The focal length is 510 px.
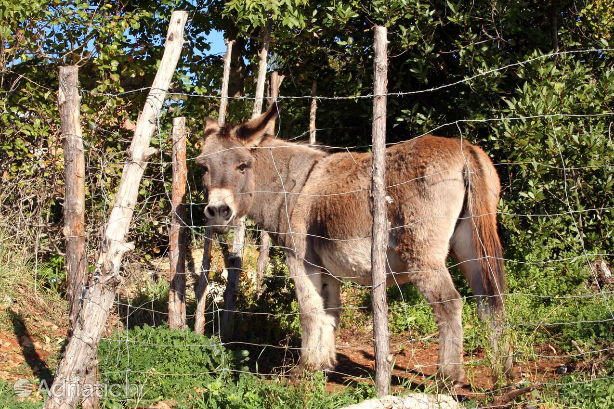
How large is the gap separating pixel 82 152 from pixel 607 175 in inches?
213

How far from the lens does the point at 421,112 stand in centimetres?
688

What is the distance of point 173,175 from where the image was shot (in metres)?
4.92

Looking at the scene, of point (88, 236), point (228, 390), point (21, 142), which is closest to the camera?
point (228, 390)

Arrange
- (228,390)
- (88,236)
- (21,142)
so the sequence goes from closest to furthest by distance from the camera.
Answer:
(228,390)
(88,236)
(21,142)

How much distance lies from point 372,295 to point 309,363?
126 cm

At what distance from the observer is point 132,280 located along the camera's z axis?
601 centimetres

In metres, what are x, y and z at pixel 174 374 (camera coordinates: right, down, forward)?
(-1.07, 1.37, 4.11)

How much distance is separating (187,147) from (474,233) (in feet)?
12.6

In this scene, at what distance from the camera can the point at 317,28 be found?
21.3ft

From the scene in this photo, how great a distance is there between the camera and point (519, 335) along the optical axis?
4.53m

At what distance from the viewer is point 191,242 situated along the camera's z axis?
6.78 m

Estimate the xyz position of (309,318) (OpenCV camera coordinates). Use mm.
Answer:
(21, 997, 4434)

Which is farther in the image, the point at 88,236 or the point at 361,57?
the point at 361,57

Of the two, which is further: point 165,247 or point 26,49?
point 165,247

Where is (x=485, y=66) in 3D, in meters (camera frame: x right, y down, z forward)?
(2.08, -1.62, 5.93)

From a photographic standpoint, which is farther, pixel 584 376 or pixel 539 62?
pixel 539 62

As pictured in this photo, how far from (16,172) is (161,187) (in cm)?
170

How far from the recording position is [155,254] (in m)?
6.83

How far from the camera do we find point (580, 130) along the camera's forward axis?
576cm

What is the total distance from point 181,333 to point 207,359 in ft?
1.13

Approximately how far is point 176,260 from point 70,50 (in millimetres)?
2917

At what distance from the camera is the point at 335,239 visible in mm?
4348
